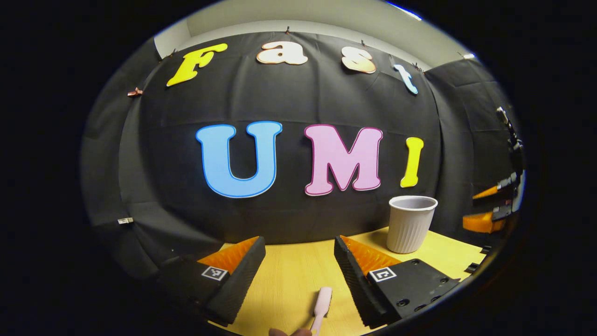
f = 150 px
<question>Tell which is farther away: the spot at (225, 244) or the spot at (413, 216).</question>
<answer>spot at (225, 244)</answer>
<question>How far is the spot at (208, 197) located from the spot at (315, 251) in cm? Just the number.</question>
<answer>56.4</answer>
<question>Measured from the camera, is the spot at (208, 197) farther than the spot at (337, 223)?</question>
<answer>nope</answer>
